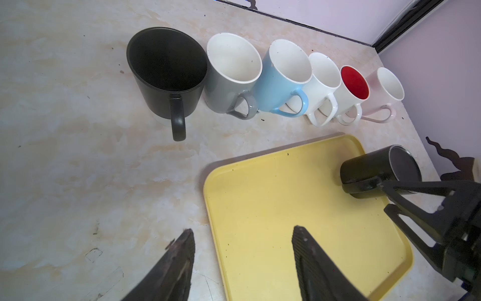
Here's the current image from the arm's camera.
Would the gripper's fingertips need to travel 0.3 m or less in a straight line to reach the yellow tray at (278, 190)? Write 1 for yes and 0 for no.
=> 1
If the black mug at (167, 60) had to go to where the yellow tray at (278, 190) is, what would the move be in the camera's left/right, up/down and forward/back directions? [m] Roughly is fine. Positive means right and up and forward.
=> (+0.17, -0.19, +0.06)
